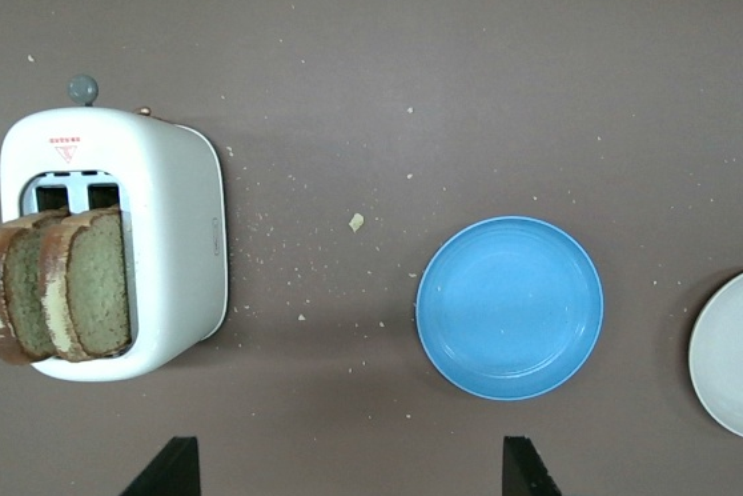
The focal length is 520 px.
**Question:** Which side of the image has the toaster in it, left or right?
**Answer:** Left.

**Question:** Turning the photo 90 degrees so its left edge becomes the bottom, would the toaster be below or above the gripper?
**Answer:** Below.

